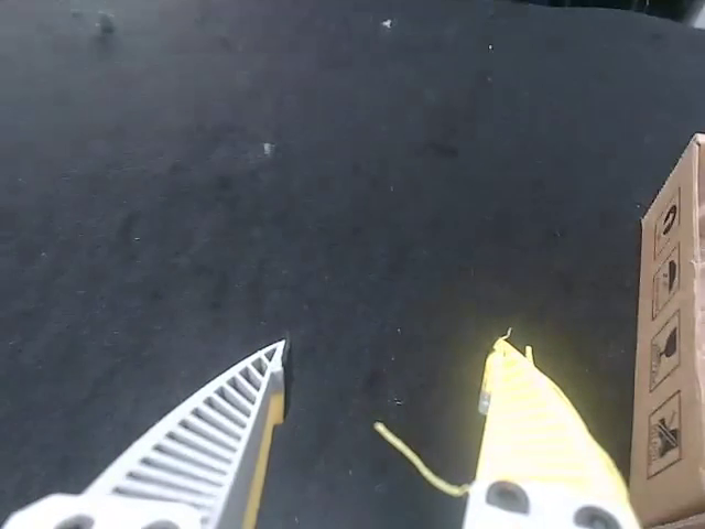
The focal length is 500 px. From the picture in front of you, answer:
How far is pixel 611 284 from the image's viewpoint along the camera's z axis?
22.1 cm

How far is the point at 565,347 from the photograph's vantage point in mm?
204

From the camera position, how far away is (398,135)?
0.280m

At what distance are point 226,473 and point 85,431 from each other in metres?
0.129

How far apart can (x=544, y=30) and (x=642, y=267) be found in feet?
0.639

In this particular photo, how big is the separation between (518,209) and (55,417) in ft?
0.721

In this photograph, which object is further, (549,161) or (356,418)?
(549,161)

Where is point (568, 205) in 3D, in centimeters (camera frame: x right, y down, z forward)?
(11.3, -2.6, 24.9)

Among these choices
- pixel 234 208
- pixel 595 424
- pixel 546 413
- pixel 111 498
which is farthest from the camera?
pixel 234 208

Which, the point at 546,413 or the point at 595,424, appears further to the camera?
the point at 595,424

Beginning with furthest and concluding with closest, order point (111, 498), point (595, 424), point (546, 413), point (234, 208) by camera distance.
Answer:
point (234, 208) > point (595, 424) > point (546, 413) > point (111, 498)

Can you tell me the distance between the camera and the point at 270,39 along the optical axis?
347mm

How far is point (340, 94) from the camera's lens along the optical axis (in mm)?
302

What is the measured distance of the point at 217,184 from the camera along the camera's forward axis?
0.257m

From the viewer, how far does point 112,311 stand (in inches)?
8.43

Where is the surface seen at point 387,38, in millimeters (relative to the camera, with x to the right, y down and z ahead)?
(32, -148, 339)

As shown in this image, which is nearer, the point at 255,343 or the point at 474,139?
the point at 255,343

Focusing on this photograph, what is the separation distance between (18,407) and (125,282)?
62 millimetres

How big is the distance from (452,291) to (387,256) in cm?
3.3

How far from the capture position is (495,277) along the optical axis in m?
0.224

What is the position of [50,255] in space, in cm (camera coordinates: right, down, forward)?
(-13.3, -0.1, 23.1)

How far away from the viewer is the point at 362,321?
212 millimetres

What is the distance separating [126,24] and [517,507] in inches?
15.59
